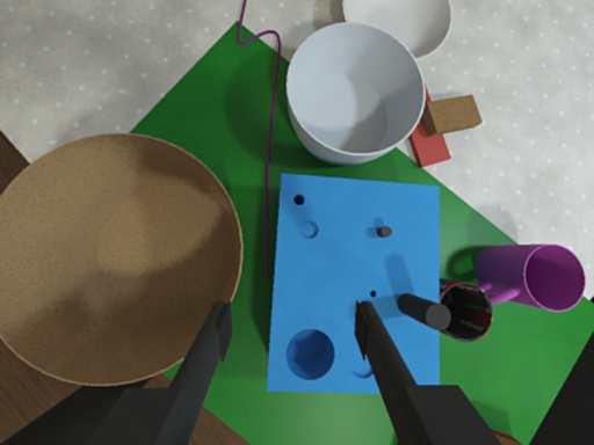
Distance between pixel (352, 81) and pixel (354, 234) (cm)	22.2
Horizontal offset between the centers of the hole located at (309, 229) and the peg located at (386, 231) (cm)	7.3
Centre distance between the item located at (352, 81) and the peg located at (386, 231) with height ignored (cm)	15.7
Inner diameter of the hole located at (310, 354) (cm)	4.6
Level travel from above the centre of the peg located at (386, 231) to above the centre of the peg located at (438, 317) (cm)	7.4
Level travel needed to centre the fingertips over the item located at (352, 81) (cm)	22.7
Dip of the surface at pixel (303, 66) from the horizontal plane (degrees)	81
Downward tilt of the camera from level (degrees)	83
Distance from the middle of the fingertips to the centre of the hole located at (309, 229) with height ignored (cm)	6.4
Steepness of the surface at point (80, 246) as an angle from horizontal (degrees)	77
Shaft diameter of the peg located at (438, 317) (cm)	2.1
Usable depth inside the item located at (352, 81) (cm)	6.6
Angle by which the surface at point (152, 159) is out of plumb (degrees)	11
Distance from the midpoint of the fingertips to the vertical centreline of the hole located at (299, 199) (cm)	9.2
